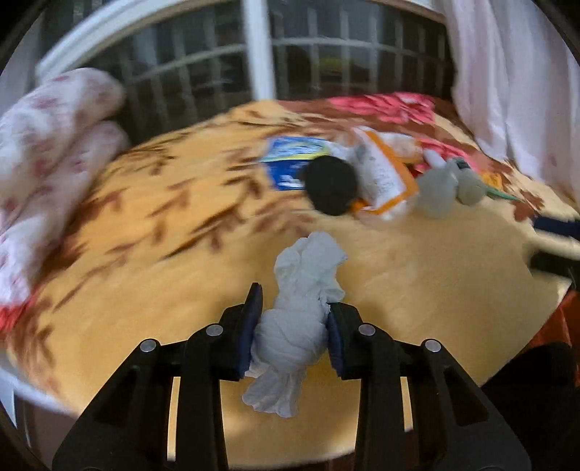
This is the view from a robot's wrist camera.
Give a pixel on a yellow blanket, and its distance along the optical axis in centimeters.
(x=417, y=275), 15.5 cm
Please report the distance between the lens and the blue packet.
25.4 cm
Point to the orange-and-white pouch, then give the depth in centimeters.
(x=381, y=174), 18.9 cm
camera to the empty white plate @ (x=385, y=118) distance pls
not in view
